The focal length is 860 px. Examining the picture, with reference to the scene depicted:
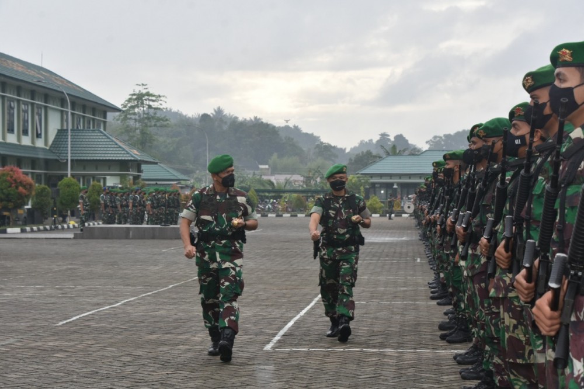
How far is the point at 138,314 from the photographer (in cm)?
1166

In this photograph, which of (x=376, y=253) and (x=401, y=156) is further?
(x=401, y=156)

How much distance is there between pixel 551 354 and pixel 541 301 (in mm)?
320

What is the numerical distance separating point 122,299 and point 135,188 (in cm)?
2780

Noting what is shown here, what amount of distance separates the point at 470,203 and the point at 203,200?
2592 mm

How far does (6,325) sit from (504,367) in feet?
23.8

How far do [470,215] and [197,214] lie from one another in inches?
106

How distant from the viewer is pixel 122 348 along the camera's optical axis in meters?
8.95

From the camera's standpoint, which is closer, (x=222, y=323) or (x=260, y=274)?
(x=222, y=323)

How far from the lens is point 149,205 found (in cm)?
3612

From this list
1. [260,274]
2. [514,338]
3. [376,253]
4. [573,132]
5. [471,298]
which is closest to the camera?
[573,132]

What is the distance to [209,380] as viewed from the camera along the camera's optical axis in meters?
7.38

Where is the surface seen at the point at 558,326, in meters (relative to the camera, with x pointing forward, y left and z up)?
(3.62, -1.11, -0.55)

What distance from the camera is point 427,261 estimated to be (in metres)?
20.9

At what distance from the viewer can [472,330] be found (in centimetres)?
798

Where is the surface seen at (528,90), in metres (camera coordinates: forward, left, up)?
(5.32, -1.45, 0.64)

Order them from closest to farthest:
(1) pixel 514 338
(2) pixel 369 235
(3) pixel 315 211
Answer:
(1) pixel 514 338, (3) pixel 315 211, (2) pixel 369 235

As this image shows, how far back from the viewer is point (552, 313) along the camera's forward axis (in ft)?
11.8

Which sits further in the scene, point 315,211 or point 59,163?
point 59,163

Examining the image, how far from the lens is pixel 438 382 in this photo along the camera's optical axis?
726 cm

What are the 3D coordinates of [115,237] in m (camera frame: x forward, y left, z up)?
(32.00, 6.54, -1.59)

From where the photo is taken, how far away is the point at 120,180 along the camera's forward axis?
5712 cm

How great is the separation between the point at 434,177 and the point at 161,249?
1217 cm
